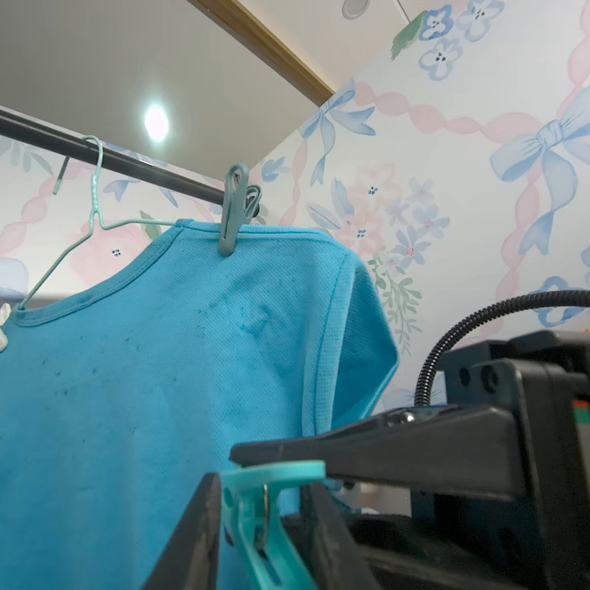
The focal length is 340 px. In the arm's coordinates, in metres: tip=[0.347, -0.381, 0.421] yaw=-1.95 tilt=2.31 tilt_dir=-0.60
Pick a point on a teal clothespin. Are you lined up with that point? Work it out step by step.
Teal clothespin: pixel (246, 509)
Where the gripper would land if lowered vertically: (268, 512)
Offset right in the picture ≈ -0.006 m
Offset up in the picture ≈ -0.002 m
Picture right, in the arm's axes = (cos(yaw), sin(yaw)) = (cos(-1.95), sin(-1.95)) = (-0.370, -0.929)
Picture up, in the arm's axes = (-sin(yaw), cos(yaw)) = (0.929, -0.370)
Move = offset right × picture right + offset up × picture up = -0.006 × (-0.370, -0.929) + (-0.002) × (0.929, -0.370) = (0.000, 0.006) m
Target = tip + move = (0.347, -0.381) + (0.000, 0.006) = (0.347, -0.375) m
Distance to move = √(0.000² + 0.006²) = 0.006 m
Lined up (within 0.02 m)? 0.006 < 0.02, so yes
